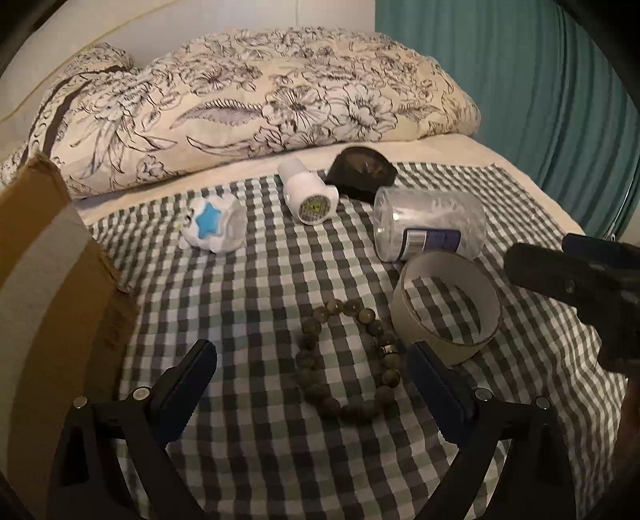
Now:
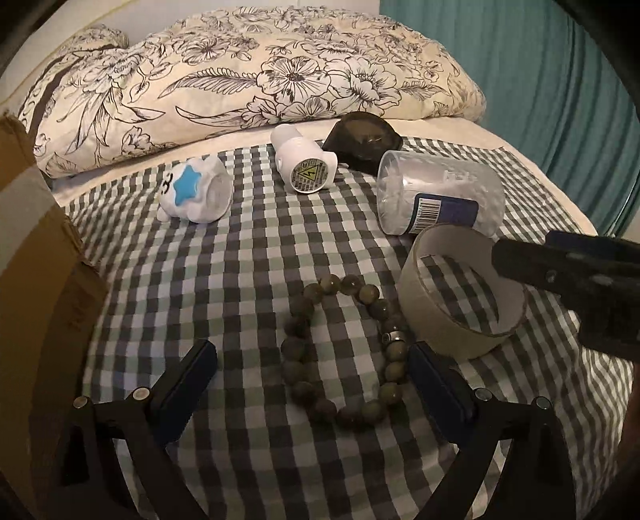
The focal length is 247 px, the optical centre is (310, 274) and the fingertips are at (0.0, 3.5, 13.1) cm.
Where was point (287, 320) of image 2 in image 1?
[299, 336]
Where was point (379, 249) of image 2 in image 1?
[375, 274]
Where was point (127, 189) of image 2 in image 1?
[145, 216]
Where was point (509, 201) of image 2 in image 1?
[497, 219]
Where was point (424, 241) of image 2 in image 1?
[412, 268]
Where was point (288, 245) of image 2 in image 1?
[298, 272]
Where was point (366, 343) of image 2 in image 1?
[364, 353]
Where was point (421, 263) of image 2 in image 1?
[410, 285]
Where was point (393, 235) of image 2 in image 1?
[387, 261]
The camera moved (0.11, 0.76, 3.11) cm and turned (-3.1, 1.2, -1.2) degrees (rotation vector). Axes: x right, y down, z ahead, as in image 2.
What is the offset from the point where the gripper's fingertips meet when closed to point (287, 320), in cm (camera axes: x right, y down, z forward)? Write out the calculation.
Match in image 1: (299, 336)
Lens distortion: small
With the camera's turn undone = (299, 336) rotated by (3.1, -1.2, 1.2) degrees = (293, 322)
Disparity in x = 293 - 287 = 6 px, too small to triangulate
Estimated depth ≈ 13.0 cm
Right of the camera = (x - centre x) * depth / focal length = (287 - 310) * 13.0 / 247 = -1.2 cm
Down from the camera = (y - centre y) * depth / focal length = (320 - 274) * 13.0 / 247 = 2.4 cm
Offset = (right, down, depth) - fingertips = (-1.2, 2.4, 13.0) - (0.0, 3.5, 13.1) = (-1.2, -1.1, -0.1) cm
Between the fingers? maybe
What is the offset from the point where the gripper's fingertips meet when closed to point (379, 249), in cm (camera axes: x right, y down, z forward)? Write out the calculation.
Match in image 1: (375, 274)
Lens distortion: small
With the camera's turn undone = (375, 274) rotated by (3.1, -1.2, 1.2) degrees = (370, 262)
Disparity in y = 262 - 249 = 13 px
Pixels from centre = 262 - 274 = -12 px
Depth = (focal length * move down - pixels from centre * move ahead) / disparity = (247 * 0.76 - (-12) * 3.11) / 13 = (187.72 - (-37.32)) / 13 = 225.04 / 13 = 17.3 cm
Right of the camera ≈ 5.0 cm
Down from the camera ≈ -1.8 cm
Offset = (right, down, depth) - fingertips = (5.0, -1.8, 17.3) - (0.0, 3.5, 13.1) = (5.0, -5.3, 4.2) cm
Between the fingers? no
